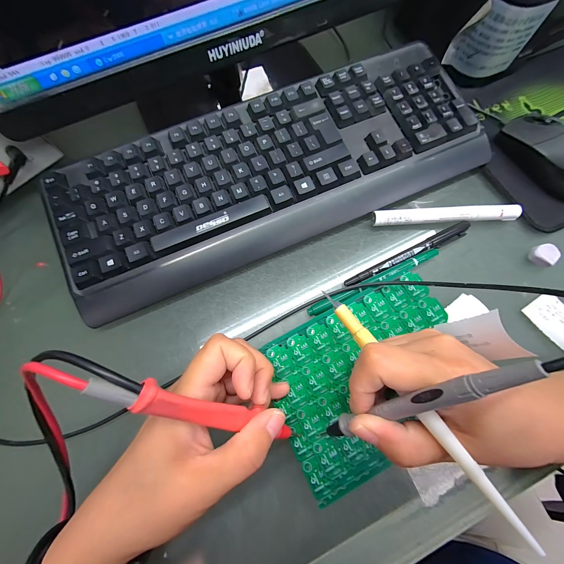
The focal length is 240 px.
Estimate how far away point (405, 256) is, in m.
0.230
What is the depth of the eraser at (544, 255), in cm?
23.3
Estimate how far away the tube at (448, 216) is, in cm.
24.4
